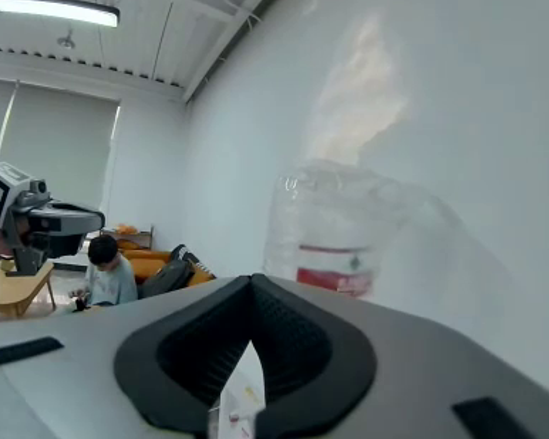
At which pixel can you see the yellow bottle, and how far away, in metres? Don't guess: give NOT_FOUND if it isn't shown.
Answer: NOT_FOUND
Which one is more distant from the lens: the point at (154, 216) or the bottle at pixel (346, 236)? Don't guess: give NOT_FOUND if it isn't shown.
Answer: the point at (154, 216)
